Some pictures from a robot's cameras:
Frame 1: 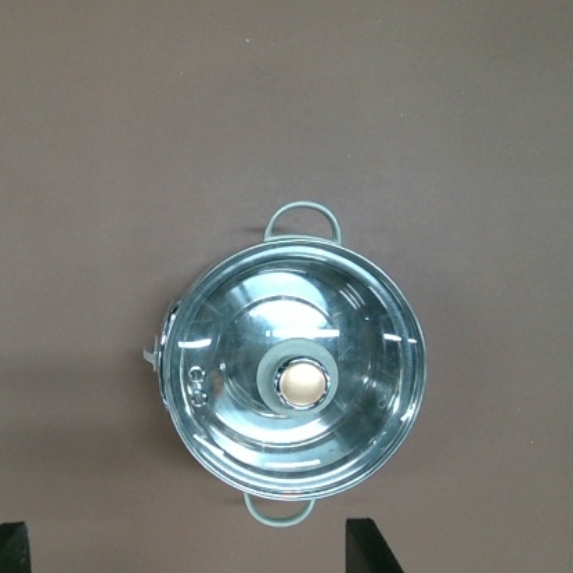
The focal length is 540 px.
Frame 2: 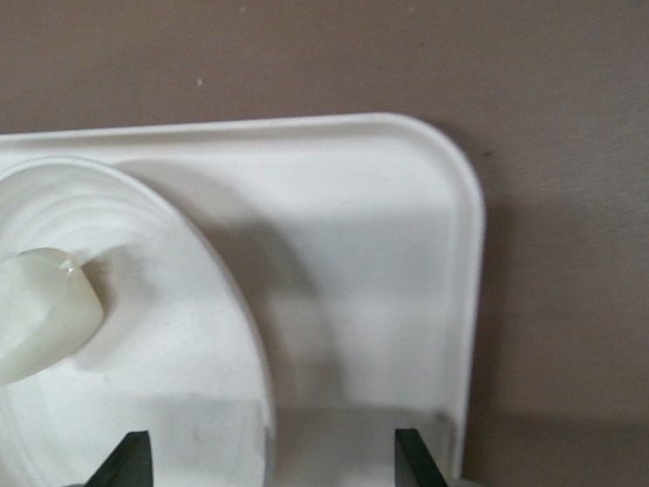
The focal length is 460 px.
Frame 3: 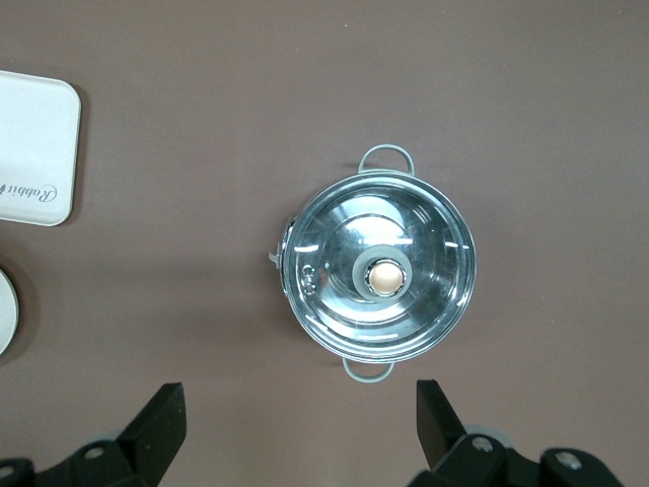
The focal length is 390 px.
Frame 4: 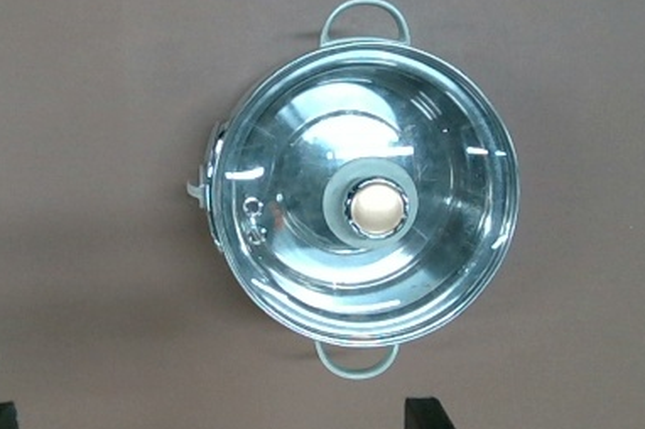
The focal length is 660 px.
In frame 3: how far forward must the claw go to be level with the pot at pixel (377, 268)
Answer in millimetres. 317 millimeters
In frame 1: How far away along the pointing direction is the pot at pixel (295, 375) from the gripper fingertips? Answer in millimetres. 309 millimeters
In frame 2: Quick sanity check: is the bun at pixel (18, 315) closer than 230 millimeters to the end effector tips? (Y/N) Y
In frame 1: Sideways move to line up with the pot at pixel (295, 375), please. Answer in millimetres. 77 millimeters right
